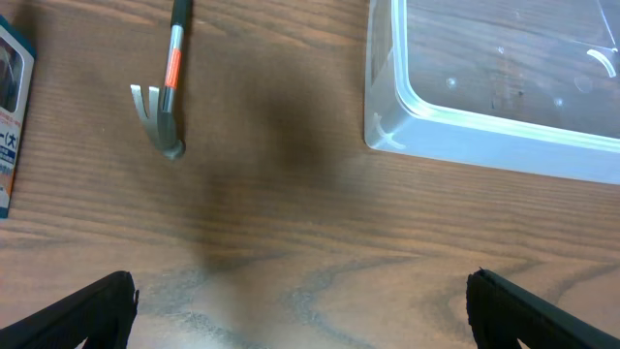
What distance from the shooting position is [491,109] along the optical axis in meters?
0.30

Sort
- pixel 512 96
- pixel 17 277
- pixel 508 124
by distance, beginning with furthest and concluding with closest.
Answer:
pixel 512 96 → pixel 17 277 → pixel 508 124

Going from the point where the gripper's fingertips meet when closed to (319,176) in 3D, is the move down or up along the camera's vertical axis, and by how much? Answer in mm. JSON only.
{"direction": "up", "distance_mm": 32}

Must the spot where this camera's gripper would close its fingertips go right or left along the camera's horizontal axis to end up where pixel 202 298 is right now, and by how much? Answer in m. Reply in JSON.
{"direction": "left", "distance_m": 0.076}

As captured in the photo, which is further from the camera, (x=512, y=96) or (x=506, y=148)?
(x=512, y=96)

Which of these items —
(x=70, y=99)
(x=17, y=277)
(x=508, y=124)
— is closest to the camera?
(x=508, y=124)

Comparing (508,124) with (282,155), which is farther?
(282,155)

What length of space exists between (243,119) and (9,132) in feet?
0.52

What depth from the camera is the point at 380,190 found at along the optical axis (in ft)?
0.86

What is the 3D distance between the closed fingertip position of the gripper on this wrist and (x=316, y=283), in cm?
14.9

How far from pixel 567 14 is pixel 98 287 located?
19.27 inches

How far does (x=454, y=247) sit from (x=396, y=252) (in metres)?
0.05

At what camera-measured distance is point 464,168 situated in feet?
0.93

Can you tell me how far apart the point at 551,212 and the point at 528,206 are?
0.079 feet

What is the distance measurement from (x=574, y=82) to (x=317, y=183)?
303mm

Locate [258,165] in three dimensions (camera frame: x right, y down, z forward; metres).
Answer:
(-0.043, -0.008, 0.252)

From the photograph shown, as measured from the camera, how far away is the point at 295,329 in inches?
8.90

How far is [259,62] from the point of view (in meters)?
0.28

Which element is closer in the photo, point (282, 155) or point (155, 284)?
point (155, 284)

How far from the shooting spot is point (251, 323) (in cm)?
22.2

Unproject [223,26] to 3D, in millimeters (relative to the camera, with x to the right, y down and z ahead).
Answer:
(-79, -132, 278)

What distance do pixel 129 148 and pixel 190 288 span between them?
11.4cm

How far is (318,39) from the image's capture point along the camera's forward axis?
0.29 metres

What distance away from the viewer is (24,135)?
22.8 cm

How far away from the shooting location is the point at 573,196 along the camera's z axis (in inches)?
11.59

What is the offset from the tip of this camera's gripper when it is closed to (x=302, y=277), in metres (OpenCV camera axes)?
(-0.006, 0.043, 0.141)

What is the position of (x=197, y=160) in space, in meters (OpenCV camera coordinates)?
(-0.089, -0.011, 0.245)
